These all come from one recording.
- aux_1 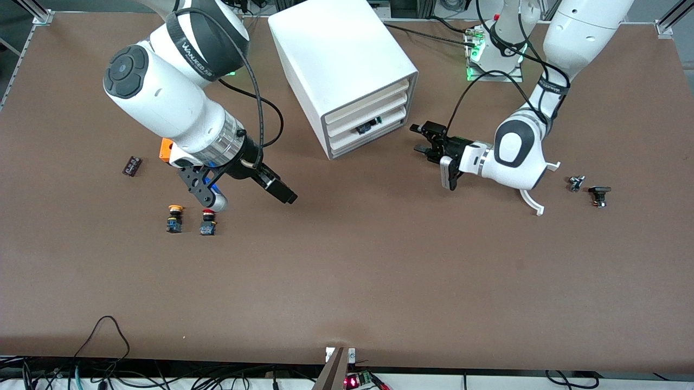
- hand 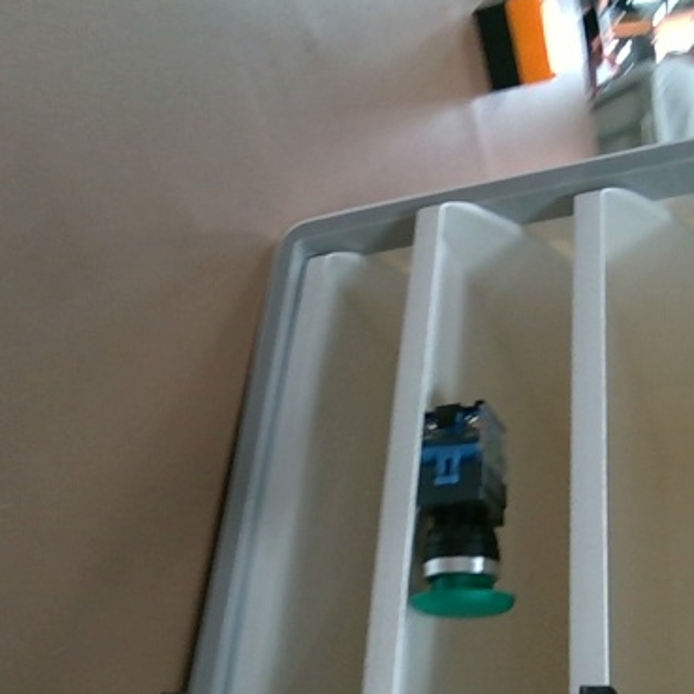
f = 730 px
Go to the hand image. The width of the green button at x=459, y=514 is 3.4 cm.
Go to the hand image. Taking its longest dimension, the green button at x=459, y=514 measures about 8.0 cm.
